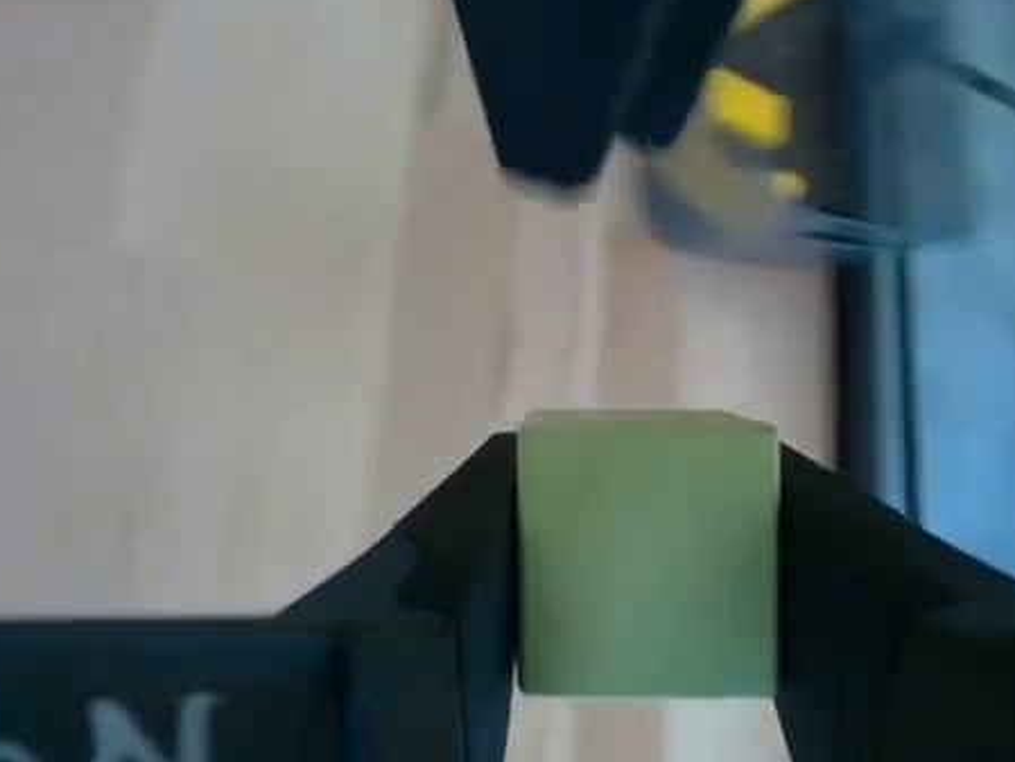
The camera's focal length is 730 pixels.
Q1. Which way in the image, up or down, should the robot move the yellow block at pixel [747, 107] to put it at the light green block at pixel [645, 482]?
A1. down

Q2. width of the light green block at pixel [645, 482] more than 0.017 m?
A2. yes

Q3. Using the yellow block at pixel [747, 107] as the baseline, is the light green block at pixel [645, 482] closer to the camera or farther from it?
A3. closer

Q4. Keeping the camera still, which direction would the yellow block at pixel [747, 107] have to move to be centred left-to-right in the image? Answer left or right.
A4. left

